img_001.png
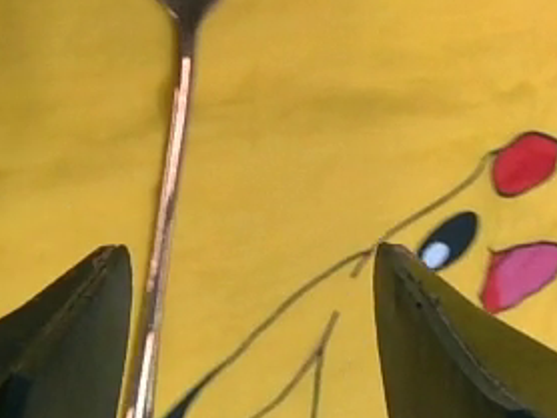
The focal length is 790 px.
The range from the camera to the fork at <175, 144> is 0.207 m.
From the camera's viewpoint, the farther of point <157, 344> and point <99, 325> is point <157, 344>.
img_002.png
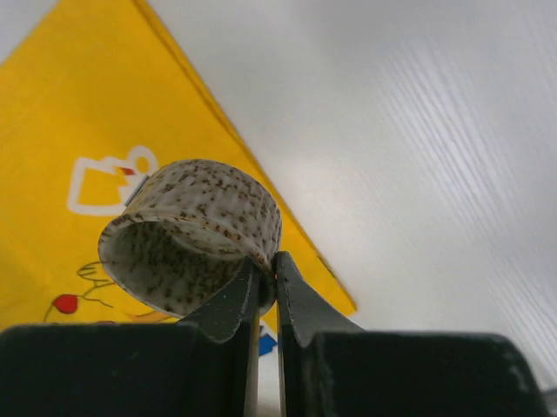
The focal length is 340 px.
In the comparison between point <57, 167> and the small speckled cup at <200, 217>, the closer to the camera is the small speckled cup at <200, 217>.
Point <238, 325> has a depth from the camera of 0.073 m.
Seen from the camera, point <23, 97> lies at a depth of 0.318 m.
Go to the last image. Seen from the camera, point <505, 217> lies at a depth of 0.288 m.
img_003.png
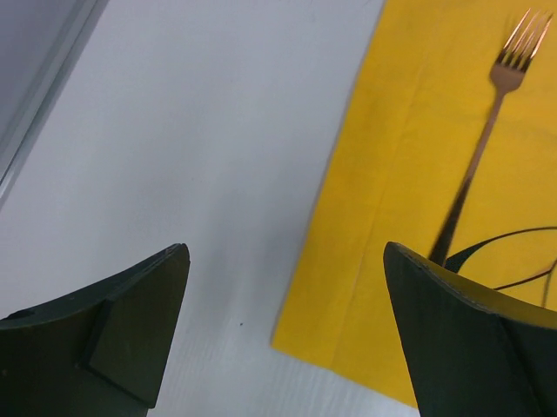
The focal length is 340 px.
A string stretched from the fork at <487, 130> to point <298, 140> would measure 0.139 m.
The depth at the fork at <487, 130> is 0.247 m.
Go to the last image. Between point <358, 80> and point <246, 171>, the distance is 0.113 m.
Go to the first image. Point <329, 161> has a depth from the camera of 0.244 m.
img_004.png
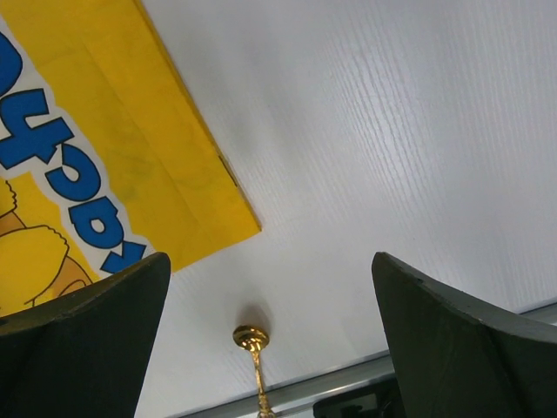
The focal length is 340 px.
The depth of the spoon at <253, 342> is 0.323 m.
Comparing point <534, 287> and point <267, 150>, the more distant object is point <534, 287>.
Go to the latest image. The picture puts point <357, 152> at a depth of 0.261 m.
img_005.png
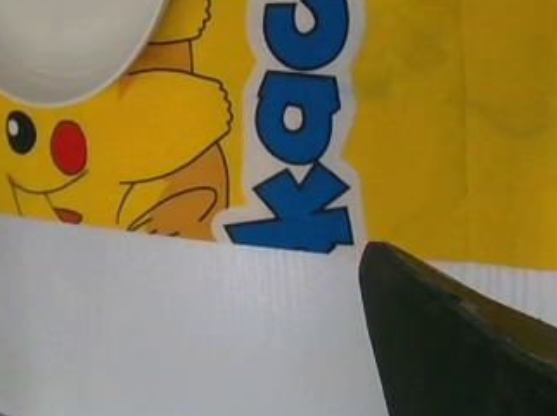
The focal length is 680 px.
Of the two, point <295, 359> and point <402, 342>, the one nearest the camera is point <402, 342>.
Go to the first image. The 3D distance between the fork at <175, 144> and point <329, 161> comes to 0.057 m.
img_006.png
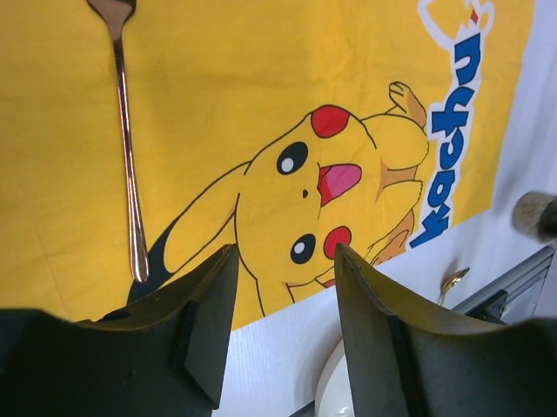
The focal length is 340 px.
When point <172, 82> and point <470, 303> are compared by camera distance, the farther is point <470, 303>.
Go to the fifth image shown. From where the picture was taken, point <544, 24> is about 0.276 m away.
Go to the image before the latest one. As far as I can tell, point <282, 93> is 0.334 m from the camera.
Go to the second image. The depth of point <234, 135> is 0.299 m.
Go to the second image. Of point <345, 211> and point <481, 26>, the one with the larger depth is point <345, 211>.
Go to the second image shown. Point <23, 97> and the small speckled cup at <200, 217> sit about 0.317 m from each other.
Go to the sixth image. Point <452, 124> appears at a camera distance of 0.369 m.
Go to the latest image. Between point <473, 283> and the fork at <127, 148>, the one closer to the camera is the fork at <127, 148>.
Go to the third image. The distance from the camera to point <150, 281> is 0.109 m.
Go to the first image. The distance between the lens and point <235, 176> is 0.226 m.
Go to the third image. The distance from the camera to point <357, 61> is 0.268 m.
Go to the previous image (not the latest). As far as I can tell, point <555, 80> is 0.279 m from the camera.
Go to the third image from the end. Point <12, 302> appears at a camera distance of 0.324 m.
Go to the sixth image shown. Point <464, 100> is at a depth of 0.365 m.
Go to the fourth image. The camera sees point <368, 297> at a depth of 0.315 m.
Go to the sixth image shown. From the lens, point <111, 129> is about 0.189 m away.
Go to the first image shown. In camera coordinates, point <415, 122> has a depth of 0.257 m.
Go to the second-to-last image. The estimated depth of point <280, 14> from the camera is 0.326 m.
